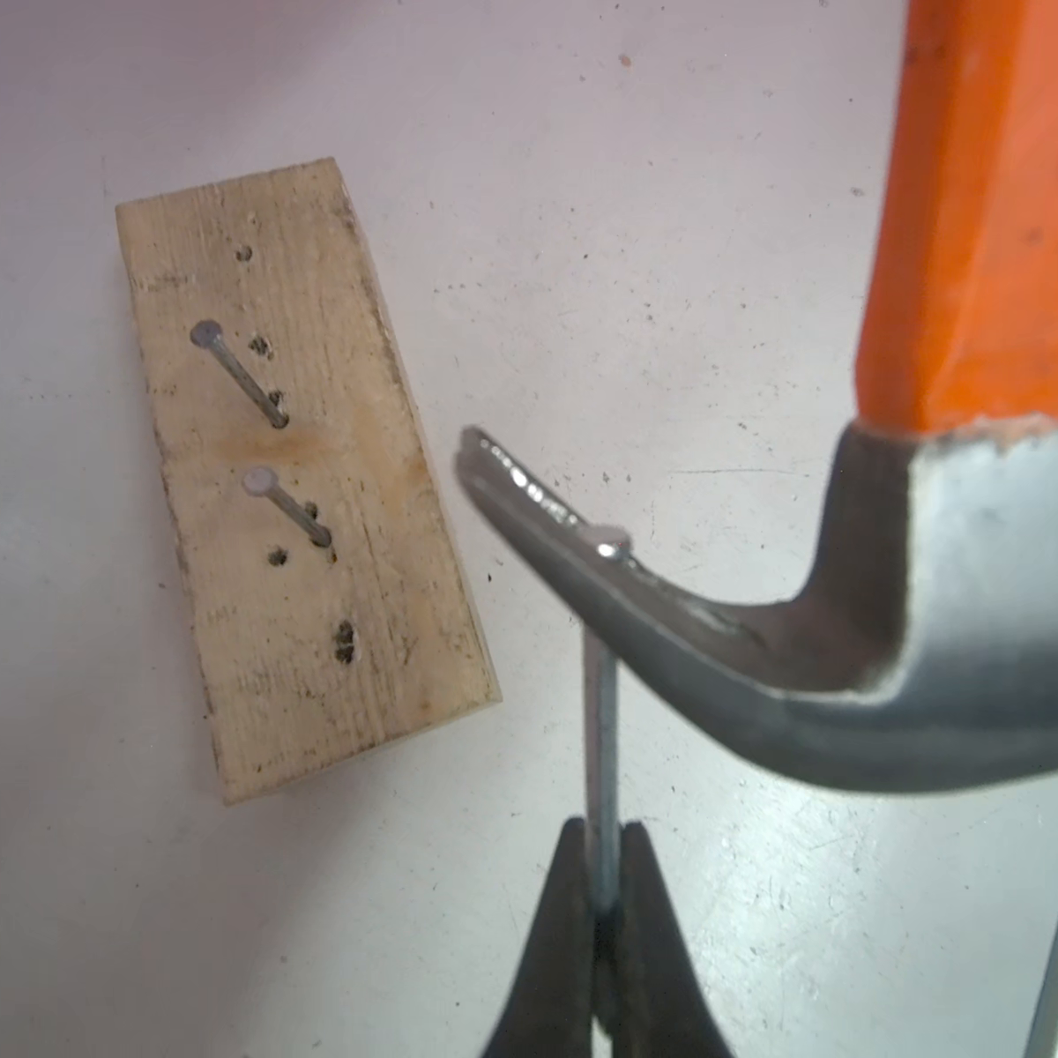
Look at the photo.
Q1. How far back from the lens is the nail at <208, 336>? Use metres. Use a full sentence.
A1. Looking through the camera, the nail at <208, 336> is about 0.154 metres away.

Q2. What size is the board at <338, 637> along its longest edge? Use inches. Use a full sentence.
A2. Measured along its longest side, the board at <338, 637> is about 7.8 inches.

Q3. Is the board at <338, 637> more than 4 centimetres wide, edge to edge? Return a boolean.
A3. True

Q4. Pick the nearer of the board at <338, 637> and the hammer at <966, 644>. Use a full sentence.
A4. Comparing the board at <338, 637> with the hammer at <966, 644>, the nearer to the camera is the hammer.

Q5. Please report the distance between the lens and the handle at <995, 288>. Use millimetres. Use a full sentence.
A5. Along the camera's viewing axis, the handle at <995, 288> is 53 millimetres out.

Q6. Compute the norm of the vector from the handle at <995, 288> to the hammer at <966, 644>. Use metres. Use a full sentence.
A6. Measured in 3D, the distance from the handle at <995, 288> to the hammer at <966, 644> is 0.031 metres.

